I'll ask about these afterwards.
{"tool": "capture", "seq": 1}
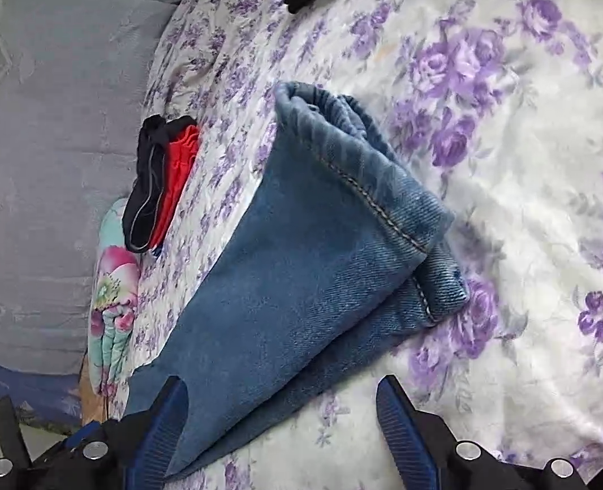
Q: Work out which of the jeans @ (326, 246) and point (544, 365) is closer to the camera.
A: point (544, 365)
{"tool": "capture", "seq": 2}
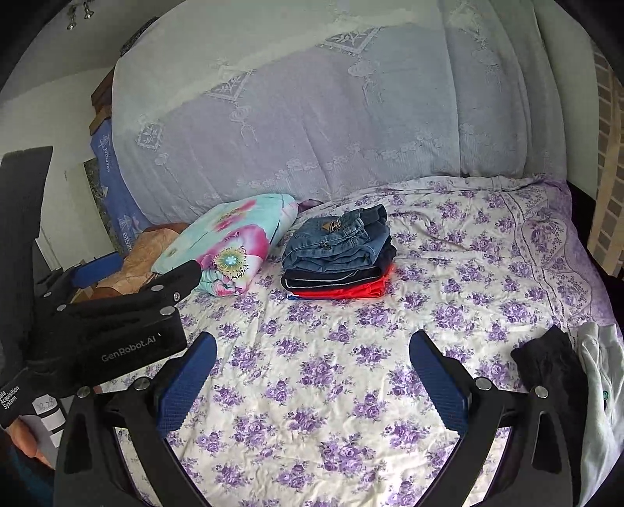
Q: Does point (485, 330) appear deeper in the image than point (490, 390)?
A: yes
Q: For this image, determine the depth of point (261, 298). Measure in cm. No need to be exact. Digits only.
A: 61
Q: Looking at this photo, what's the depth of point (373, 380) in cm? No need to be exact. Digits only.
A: 36
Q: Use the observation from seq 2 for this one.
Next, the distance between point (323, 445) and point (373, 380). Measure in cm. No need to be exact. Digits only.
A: 14
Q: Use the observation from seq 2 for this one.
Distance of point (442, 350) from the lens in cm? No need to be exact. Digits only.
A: 37
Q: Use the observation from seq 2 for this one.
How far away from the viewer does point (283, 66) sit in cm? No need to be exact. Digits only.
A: 58
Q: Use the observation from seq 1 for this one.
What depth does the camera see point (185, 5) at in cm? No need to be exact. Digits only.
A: 67
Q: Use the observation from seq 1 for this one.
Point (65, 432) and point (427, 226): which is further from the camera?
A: point (65, 432)
